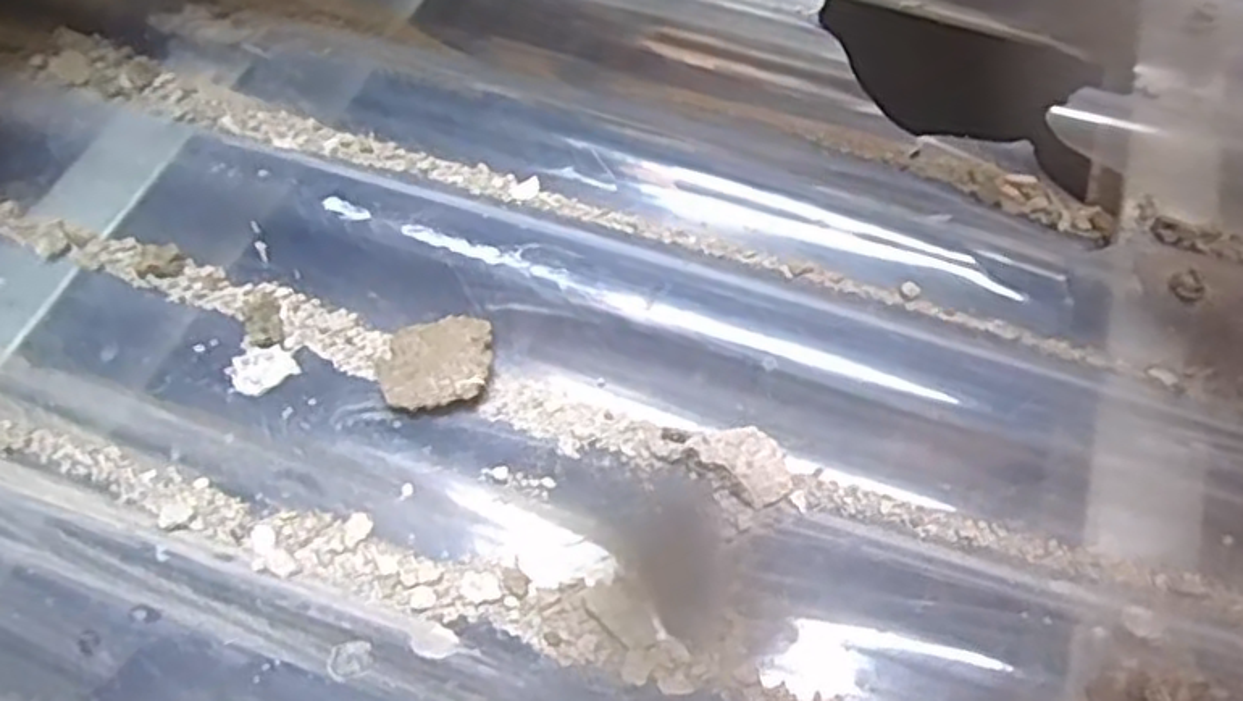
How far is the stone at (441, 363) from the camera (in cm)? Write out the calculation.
Opposite edges: (375, 365), (492, 365)
True span ≈ 3.7 cm
Span in pixels = 492 - 375 = 117 px
Focal length ≈ 1030 px
Distance from the camera = focal length · true span / span in pixels = 1030 · 3.7 / 117 = 32.6 cm
